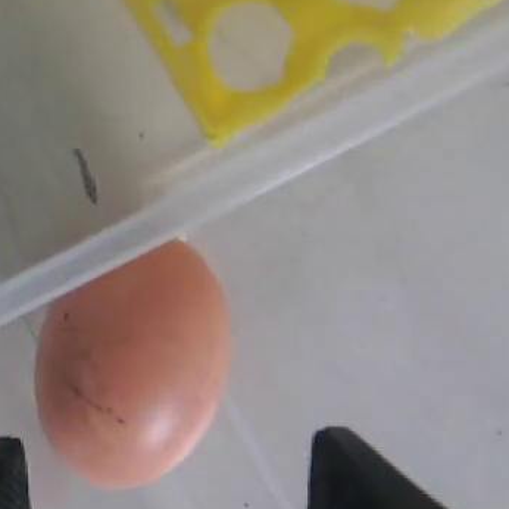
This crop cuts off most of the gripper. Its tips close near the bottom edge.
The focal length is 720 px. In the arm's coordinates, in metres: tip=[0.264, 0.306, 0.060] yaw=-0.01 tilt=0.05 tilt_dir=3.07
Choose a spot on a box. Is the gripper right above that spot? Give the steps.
Box: pixel (86, 262)
Going straight down, the gripper lands at: (170, 413)
Offset right in the image ≈ -0.022 m
Offset up in the image ≈ 0.015 m
Image right, in the arm's axes = (cos(yaw), sin(yaw)) = (cos(-0.01), sin(-0.01)) = (1.000, -0.010)
Image up, in the arm's axes = (-sin(yaw), cos(yaw)) = (0.010, 1.000)
Move = offset right × image right + offset up × image up = -0.022 × (1.000, -0.010) + 0.015 × (0.010, 1.000) = (-0.022, 0.015) m
Target = tip + move = (0.264, 0.306) + (-0.022, 0.015) = (0.242, 0.321) m
Distance to move = √((-0.022)² + 0.015²) = 0.027 m
Lined up (within 0.02 m)? 0.027 ≥ 0.02, so no
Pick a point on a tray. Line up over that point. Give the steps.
Tray: pixel (206, 93)
Going straight down, the gripper lands at: (170, 413)
Offset right in the image ≈ 0.005 m
Offset up in the image ≈ 0.059 m
Image right, in the arm's axes = (cos(yaw), sin(yaw)) = (cos(-0.01), sin(-0.01)) = (1.000, -0.010)
Image up, in the arm's axes = (-sin(yaw), cos(yaw)) = (0.010, 1.000)
Move = offset right × image right + offset up × image up = 0.005 × (1.000, -0.010) + 0.059 × (0.010, 1.000) = (0.006, 0.059) m
Target = tip + move = (0.264, 0.306) + (0.006, 0.059) = (0.270, 0.365) m
Distance to move = √(0.006² + 0.059²) = 0.059 m
Already lined up (within 0.02 m)? 0.059 ≥ 0.02, so no
